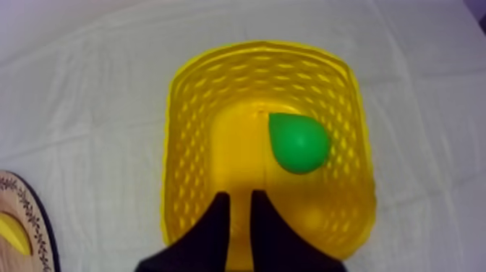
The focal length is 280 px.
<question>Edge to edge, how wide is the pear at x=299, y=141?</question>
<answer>approximately 6 cm</answer>
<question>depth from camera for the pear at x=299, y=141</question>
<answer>approximately 29 cm</answer>
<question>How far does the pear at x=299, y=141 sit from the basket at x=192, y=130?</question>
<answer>approximately 11 cm</answer>
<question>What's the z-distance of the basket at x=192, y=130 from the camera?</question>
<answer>approximately 28 cm</answer>
